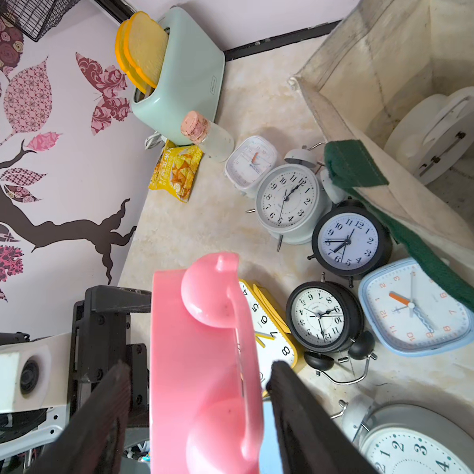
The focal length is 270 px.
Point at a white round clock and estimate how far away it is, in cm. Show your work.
Position in the image: (292, 204)
Endpoints: (259, 187), (319, 217)
Size in the image = sqrt((319 - 259)**2 + (217 - 187)**2) = 67 px
Physical size ~ 10.8 cm
Distance from the camera = focal length * physical size / size in the image = 270 * 10.8 / 67 = 43.5 cm
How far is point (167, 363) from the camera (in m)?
0.115
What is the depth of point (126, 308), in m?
0.232
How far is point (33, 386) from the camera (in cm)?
16.8
